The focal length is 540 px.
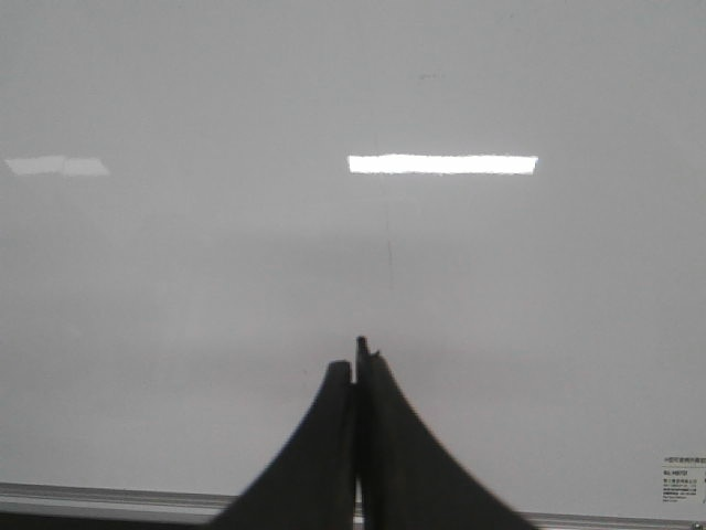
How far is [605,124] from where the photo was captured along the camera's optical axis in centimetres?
29.1

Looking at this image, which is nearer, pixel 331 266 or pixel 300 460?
pixel 300 460

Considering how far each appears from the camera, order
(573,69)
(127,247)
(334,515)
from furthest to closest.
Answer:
(127,247), (573,69), (334,515)

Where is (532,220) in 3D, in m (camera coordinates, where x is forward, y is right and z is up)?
(0.295, 0.099, 0.017)

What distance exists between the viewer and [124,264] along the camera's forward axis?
320 millimetres

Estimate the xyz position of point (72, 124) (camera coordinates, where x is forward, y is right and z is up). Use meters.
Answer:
(0.320, -0.162, 0.075)

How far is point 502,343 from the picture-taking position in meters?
0.30

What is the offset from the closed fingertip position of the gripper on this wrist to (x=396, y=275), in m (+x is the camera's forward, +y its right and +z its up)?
(0.185, 0.023, 0.019)

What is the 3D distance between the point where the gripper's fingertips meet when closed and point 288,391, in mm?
208

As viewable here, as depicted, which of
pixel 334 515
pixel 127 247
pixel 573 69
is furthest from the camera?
pixel 127 247

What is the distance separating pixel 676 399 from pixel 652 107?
157 mm

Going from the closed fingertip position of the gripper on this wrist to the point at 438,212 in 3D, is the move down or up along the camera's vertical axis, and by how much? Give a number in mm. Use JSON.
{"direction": "up", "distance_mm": 54}

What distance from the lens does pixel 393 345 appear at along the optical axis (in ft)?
1.00

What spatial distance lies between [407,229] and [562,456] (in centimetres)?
15.4

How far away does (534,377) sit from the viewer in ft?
0.99

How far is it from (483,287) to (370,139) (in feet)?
0.34

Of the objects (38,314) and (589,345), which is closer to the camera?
(589,345)

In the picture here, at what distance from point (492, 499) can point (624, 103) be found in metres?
0.28

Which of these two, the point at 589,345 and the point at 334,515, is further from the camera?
the point at 589,345

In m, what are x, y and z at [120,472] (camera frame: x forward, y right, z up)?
(0.332, -0.138, -0.133)

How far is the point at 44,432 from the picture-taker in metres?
0.34

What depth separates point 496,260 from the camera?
0.971ft

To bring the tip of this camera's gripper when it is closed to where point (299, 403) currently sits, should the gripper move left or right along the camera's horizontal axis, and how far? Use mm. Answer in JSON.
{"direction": "left", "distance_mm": 32}

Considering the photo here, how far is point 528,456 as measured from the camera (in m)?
0.31

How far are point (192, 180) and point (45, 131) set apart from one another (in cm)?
9.4

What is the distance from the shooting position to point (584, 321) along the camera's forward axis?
29.7cm

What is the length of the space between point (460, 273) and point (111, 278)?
0.662ft
